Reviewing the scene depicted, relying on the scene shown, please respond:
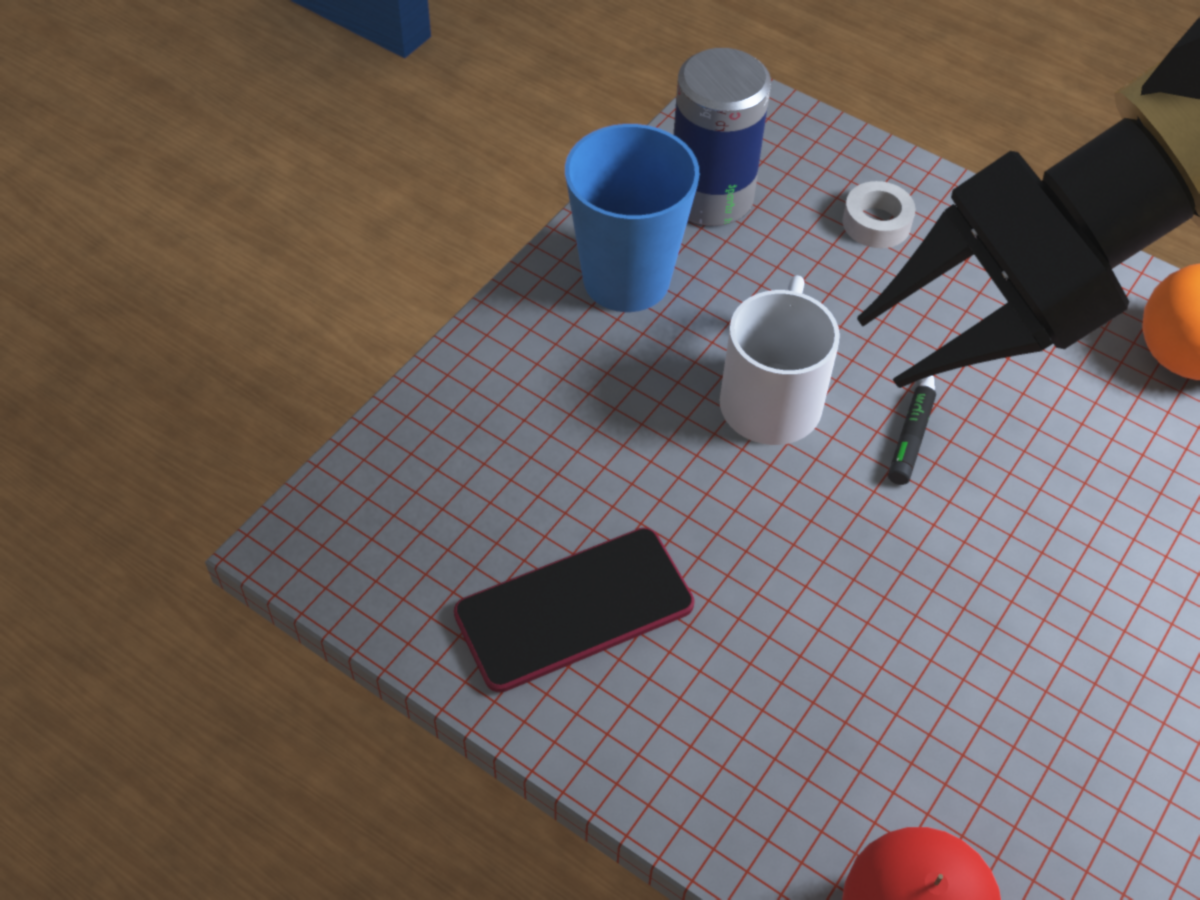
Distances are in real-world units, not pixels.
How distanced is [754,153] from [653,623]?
0.370 metres

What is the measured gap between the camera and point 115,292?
2.048m

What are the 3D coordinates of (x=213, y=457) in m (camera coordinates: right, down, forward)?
(-0.500, 0.010, 1.890)

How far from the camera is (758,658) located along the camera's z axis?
905 millimetres

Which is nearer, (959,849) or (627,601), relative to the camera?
(959,849)

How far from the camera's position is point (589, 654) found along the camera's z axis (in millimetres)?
899

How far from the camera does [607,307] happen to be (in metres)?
1.066

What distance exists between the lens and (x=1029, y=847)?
0.839 m

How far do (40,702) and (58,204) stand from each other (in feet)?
2.657

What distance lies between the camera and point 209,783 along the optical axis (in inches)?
64.33

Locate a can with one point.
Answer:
(722, 129)

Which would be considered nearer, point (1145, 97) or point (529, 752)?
point (1145, 97)

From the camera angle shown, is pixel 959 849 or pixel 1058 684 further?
pixel 1058 684

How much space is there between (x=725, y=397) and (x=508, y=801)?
0.786m

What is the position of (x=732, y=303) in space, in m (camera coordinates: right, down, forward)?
(0.097, -0.107, 1.072)

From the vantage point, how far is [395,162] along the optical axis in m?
2.209

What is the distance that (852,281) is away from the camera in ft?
3.567

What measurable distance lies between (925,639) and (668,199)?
1.185 ft
